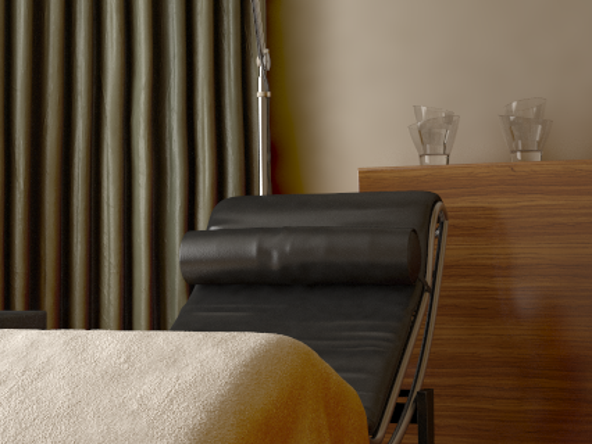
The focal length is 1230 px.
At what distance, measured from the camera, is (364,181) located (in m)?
3.57

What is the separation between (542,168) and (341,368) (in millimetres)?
1110

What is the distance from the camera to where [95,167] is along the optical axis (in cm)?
378

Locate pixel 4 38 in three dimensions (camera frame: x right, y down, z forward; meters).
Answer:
(-0.88, -0.55, 3.63)

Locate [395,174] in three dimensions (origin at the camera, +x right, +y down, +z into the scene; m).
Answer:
(0.28, -0.14, 3.54)

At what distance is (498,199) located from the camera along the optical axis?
3.45m

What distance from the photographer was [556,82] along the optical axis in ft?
12.6

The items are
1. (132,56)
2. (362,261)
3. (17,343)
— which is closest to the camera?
(17,343)

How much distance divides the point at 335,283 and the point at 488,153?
1237mm

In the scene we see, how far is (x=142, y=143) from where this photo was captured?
3740 millimetres

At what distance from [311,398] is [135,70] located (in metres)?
2.07

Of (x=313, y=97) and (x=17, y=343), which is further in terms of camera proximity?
(x=313, y=97)

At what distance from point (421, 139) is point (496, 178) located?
29cm

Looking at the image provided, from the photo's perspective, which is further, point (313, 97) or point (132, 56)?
point (313, 97)

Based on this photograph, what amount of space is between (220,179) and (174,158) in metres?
0.18

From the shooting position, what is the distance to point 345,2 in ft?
13.3

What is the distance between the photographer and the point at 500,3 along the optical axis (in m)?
3.91

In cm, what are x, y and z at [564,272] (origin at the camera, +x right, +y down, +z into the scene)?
(73, 14, 339)

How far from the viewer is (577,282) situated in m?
3.38

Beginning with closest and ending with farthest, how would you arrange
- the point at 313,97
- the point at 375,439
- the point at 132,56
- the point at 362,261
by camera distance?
the point at 375,439 → the point at 362,261 → the point at 132,56 → the point at 313,97

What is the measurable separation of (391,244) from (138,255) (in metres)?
1.20

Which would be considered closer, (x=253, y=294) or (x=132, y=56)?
(x=253, y=294)

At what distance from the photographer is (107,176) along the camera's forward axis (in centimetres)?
373
